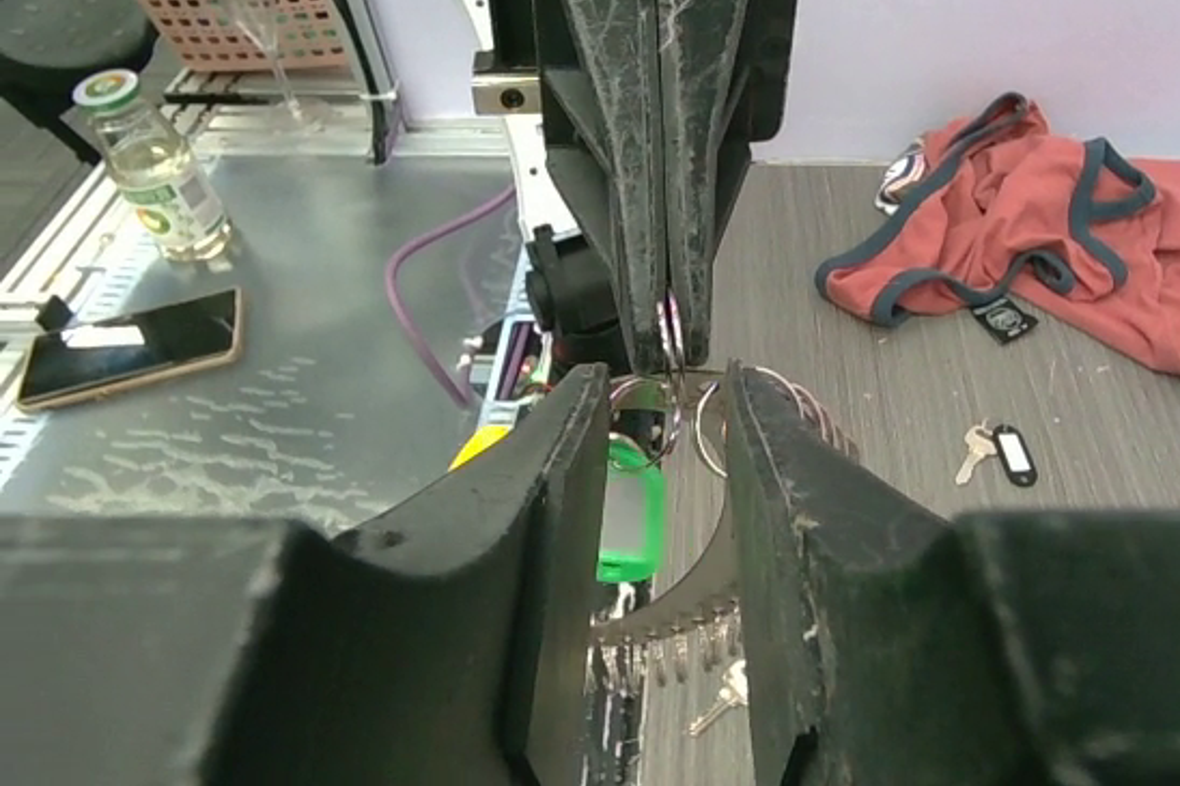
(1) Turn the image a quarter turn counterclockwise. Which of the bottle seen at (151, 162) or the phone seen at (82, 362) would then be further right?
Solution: the phone
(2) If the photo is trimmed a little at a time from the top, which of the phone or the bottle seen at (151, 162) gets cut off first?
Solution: the bottle
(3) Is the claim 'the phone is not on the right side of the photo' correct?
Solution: yes
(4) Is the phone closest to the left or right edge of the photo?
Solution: left
